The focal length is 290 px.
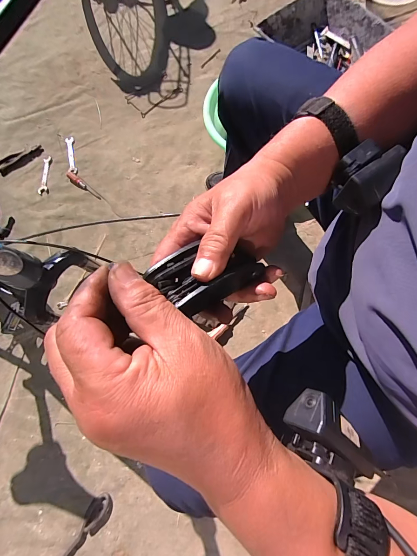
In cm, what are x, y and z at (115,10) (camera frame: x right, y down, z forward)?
(-37.9, -109.1, 119.2)

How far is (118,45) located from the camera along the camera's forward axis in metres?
1.14

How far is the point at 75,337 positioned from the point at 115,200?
0.88 meters

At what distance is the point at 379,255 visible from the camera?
0.764ft

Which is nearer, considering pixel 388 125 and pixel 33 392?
pixel 388 125

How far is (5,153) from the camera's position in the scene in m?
1.01

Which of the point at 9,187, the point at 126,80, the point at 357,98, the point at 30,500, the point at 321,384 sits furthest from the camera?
the point at 126,80

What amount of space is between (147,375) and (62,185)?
1001mm

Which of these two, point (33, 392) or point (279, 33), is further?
point (279, 33)

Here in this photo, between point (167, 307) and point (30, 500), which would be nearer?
point (167, 307)

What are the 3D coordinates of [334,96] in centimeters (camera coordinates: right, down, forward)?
(10.7, -15.4, 24.9)

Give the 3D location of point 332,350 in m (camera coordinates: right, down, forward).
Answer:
(0.152, 0.090, 0.359)

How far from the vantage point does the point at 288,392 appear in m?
0.34

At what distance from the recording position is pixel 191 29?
1.12m

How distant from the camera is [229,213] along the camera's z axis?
205 millimetres

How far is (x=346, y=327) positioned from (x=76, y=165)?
1006 mm

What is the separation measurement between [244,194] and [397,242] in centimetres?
12.0

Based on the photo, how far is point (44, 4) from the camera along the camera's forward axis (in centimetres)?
119.6

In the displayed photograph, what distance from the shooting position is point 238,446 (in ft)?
0.46

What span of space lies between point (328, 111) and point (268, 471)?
264 millimetres

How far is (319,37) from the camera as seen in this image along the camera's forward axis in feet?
3.25

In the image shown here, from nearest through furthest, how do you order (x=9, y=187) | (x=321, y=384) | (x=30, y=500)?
(x=321, y=384) → (x=30, y=500) → (x=9, y=187)

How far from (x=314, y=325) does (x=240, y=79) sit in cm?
37.1
